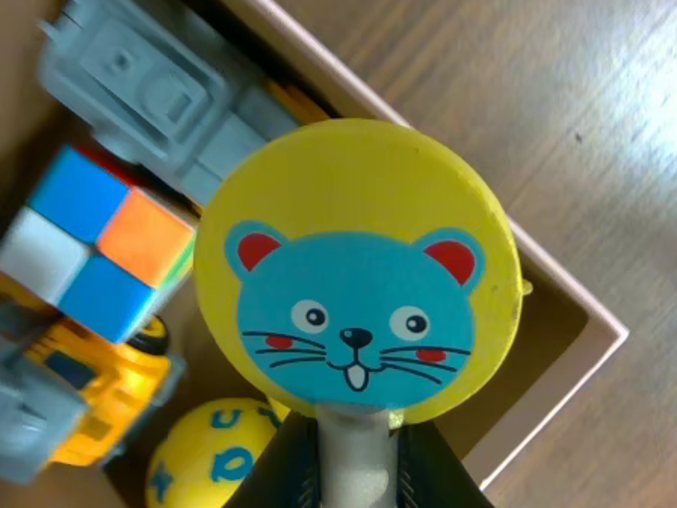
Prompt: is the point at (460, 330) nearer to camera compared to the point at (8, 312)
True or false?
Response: true

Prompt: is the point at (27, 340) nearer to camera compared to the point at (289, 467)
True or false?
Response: false

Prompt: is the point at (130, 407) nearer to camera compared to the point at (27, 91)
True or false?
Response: false

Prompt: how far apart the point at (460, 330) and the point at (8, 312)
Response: 6.7 inches

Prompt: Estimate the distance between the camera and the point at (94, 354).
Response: 7.4 inches

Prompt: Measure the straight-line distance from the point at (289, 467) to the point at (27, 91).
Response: 6.6 inches

